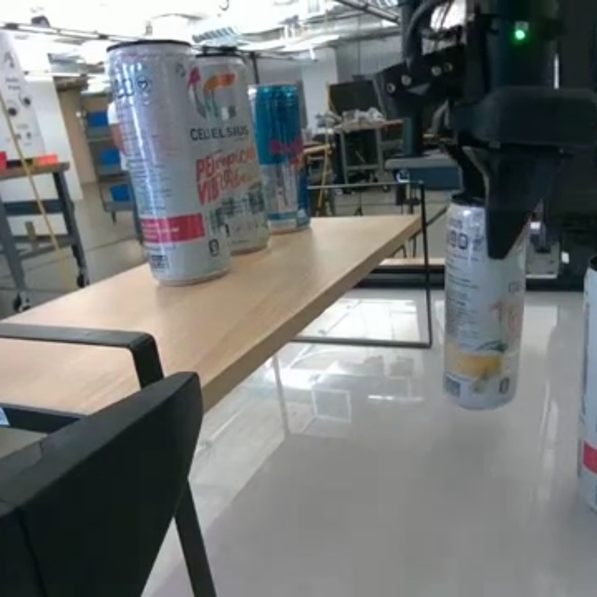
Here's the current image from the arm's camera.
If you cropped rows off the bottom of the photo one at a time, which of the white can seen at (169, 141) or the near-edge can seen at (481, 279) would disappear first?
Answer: The near-edge can
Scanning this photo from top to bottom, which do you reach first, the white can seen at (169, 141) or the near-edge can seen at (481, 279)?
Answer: The white can
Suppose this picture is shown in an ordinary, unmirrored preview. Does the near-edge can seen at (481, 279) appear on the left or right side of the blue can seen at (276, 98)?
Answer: Right
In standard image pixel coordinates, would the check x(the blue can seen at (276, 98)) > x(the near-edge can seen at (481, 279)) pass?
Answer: No
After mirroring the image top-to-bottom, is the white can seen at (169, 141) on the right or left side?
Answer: Left
